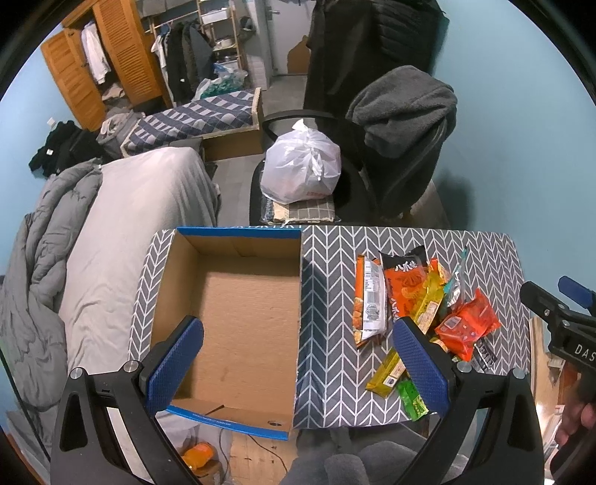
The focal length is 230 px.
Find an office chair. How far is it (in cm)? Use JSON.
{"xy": [373, 157], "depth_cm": 62.2}
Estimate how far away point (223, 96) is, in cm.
134.6
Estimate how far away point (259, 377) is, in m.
0.334
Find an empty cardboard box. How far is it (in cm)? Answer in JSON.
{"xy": [238, 313], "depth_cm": 38.3}
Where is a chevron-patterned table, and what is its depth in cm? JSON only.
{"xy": [328, 336], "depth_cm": 36.0}
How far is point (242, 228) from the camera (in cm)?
33.3
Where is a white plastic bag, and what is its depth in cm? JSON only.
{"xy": [302, 164], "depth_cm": 61.6}
